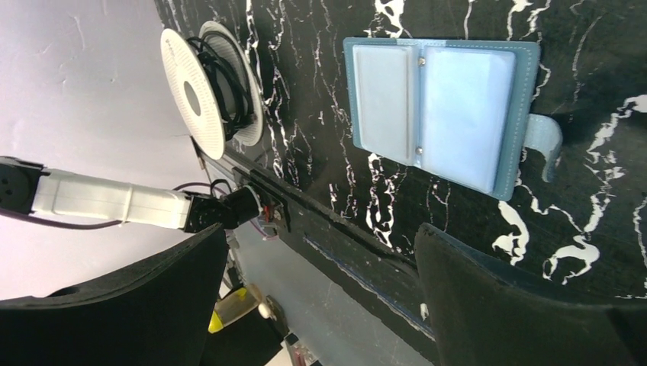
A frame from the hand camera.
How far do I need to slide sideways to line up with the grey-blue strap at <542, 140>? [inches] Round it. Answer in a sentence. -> Taken left-right from the claw, the grey-blue strap at <542, 140> is located 5in to the right.
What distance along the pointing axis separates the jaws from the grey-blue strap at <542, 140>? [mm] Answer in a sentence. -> The grey-blue strap at <542, 140> lies ahead of the gripper tips, along the gripper axis, by 66mm.
